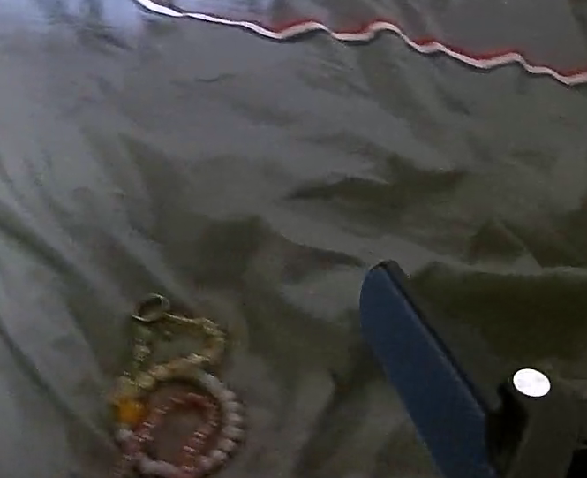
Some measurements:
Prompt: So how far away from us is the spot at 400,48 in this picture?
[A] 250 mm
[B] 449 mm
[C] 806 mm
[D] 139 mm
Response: B

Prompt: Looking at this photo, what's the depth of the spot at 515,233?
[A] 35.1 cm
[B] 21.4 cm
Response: A

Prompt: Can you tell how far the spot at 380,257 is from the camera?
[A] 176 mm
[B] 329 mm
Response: B

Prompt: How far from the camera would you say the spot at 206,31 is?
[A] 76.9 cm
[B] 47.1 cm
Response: B

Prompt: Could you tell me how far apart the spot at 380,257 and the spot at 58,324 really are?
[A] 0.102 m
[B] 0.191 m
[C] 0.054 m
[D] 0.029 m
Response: B

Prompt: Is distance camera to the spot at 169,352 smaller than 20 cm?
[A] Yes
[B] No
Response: B

